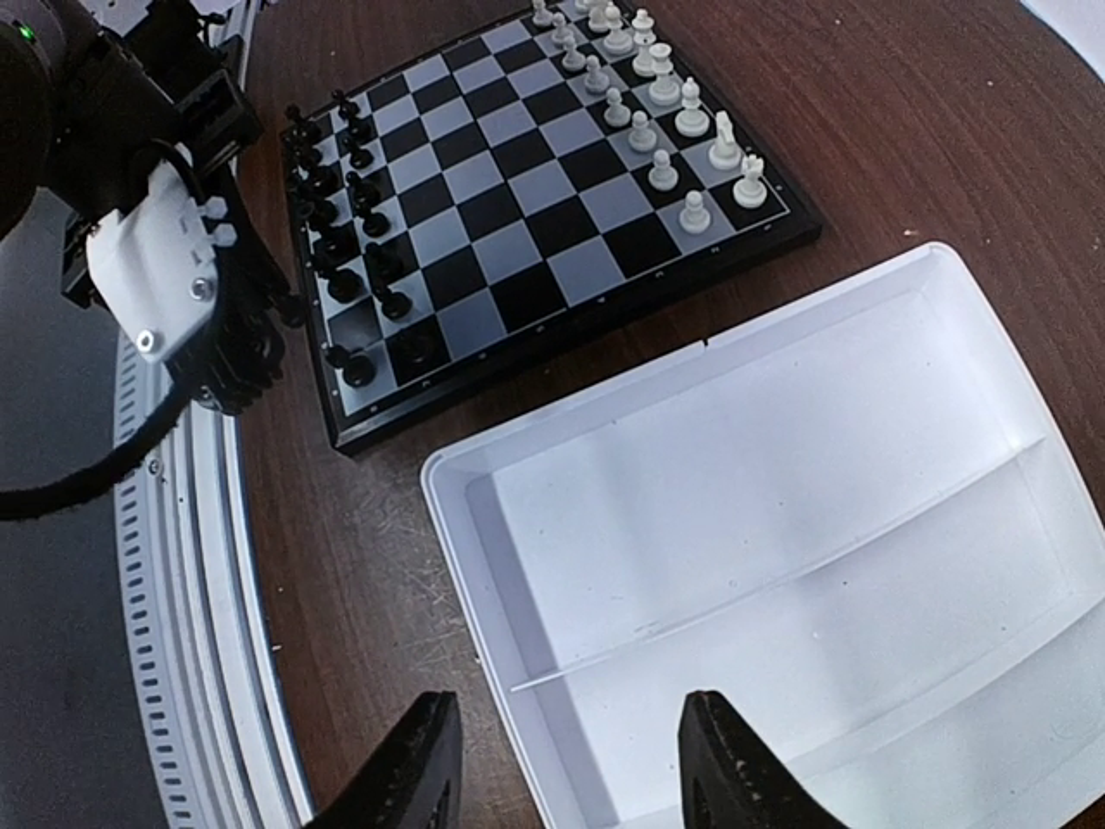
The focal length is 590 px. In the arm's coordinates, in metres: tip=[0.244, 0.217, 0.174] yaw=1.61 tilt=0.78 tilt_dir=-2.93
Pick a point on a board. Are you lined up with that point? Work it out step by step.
Board: at (530, 240)
Going straight down, the gripper lands at: (634, 659)
Gap right in the picture ≈ -0.042 m
Gap up in the picture ≈ 0.208 m
Picture right, in the arm's axes = (cos(yaw), sin(yaw)) = (cos(1.61), sin(1.61)) = (-0.039, 0.999)
Picture up, in the arm's axes = (-sin(yaw), cos(yaw)) = (-0.999, -0.039)
Move = gap right × picture right + gap up × picture up = -0.042 × (-0.039, 0.999) + 0.208 × (-0.999, -0.039) = (-0.206, -0.050) m
New position = tip + move = (0.244, 0.217) + (-0.206, -0.050) = (0.038, 0.167) m
Distance to move = √((-0.206)² + (-0.050)²) = 0.212 m
Lined up (within 0.02 m)? 0.212 ≥ 0.02, so no
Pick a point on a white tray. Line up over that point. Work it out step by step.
White tray: at (822, 517)
Going straight down, the gripper lands at: (634, 659)
Gap right in the picture ≈ 0.087 m
Gap up in the picture ≈ 0.056 m
Picture right, in the arm's axes = (cos(yaw), sin(yaw)) = (cos(1.61), sin(1.61)) = (-0.039, 0.999)
Picture up, in the arm's axes = (-sin(yaw), cos(yaw)) = (-0.999, -0.039)
Move = gap right × picture right + gap up × picture up = 0.087 × (-0.039, 0.999) + 0.056 × (-0.999, -0.039) = (-0.059, 0.085) m
New position = tip + move = (0.244, 0.217) + (-0.059, 0.085) = (0.185, 0.302) m
Distance to move = √((-0.059)² + 0.085²) = 0.103 m
Lined up to begin with (within 0.02 m)? 0.103 ≥ 0.02, so no
